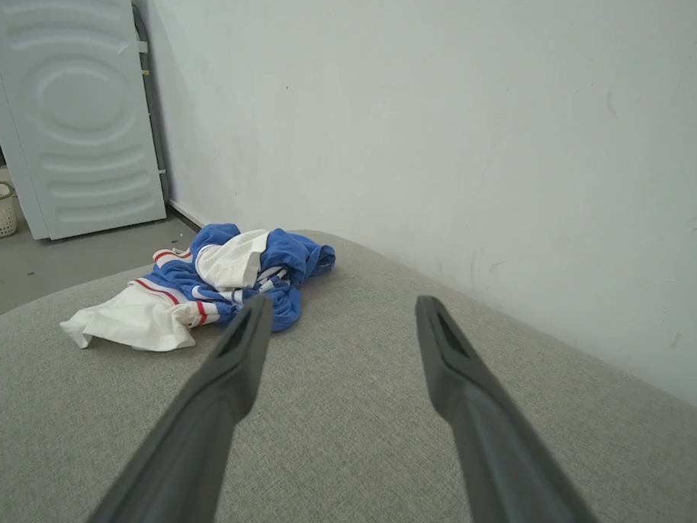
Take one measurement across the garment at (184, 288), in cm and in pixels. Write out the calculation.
True size ≈ 25.1 cm
Opposite edges: (103, 303), (334, 262)
Apparent size = sqrt((334 - 103)^2 + (303 - 262)^2) = 235 px
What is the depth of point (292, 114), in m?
0.831
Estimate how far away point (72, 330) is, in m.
0.333
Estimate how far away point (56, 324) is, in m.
0.375
